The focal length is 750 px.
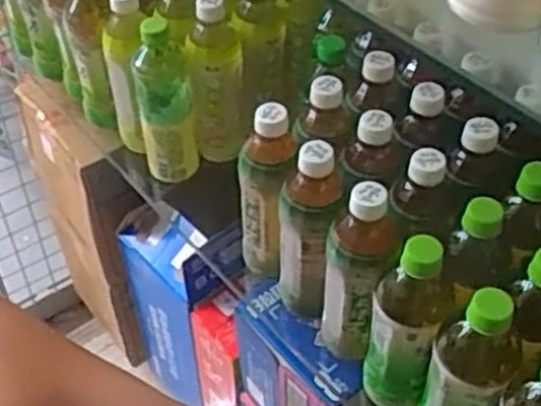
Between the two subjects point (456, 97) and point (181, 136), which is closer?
point (456, 97)

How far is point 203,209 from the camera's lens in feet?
3.557

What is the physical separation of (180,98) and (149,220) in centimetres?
29.4

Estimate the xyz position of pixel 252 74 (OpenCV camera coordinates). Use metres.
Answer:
(-0.023, -0.158, 0.917)

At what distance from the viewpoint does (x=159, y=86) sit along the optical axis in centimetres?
81.6

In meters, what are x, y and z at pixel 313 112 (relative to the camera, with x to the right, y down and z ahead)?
(0.041, -0.088, 0.725)

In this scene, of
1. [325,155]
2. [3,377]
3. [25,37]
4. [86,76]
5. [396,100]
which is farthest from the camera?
[25,37]

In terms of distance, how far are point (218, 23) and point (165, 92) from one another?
0.319 feet

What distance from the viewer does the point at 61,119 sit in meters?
1.084

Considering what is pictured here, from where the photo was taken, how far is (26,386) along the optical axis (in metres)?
0.194

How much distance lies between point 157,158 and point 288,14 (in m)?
0.236

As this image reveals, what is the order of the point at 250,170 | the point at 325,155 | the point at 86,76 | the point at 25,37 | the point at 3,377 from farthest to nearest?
the point at 25,37, the point at 86,76, the point at 250,170, the point at 325,155, the point at 3,377

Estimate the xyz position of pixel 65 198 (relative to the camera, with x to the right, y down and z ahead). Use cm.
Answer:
(-31.6, -0.7, 114.8)

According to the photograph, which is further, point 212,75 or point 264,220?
point 212,75

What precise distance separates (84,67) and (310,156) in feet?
1.300

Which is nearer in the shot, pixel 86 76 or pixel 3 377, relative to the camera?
pixel 3 377

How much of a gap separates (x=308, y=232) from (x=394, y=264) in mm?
93

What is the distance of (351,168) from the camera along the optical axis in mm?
710

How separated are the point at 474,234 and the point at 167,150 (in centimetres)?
40.9

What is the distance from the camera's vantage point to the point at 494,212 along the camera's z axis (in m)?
0.606

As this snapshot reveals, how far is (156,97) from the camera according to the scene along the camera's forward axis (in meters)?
0.830

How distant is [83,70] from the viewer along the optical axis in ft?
3.024

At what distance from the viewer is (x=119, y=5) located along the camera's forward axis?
81.9cm
